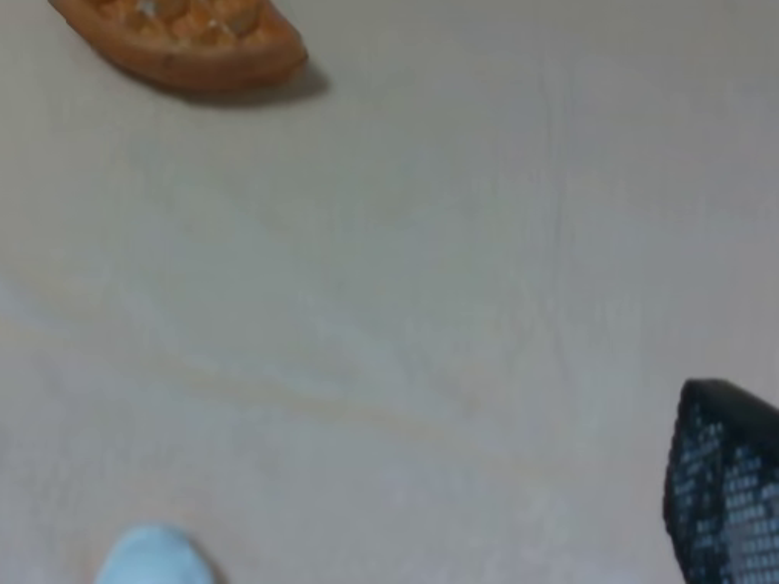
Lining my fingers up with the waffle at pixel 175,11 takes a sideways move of 4 centimetres to the left.
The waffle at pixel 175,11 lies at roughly 41 centimetres from the camera.
